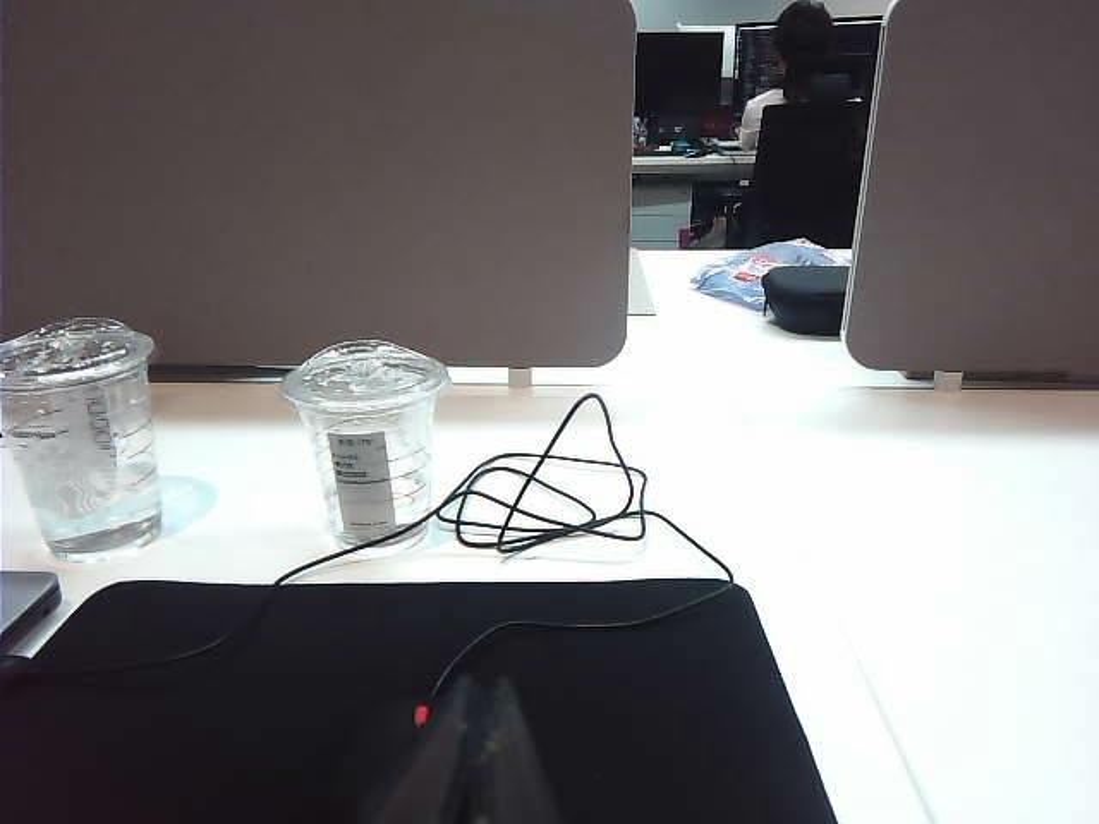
How wide does the hand have to open to take the white sticker at (x=361, y=459), in mm? A rough figure will do.
31
Camera-to-cup at (x=74, y=376) range, in mm? A rough figure will do.
427
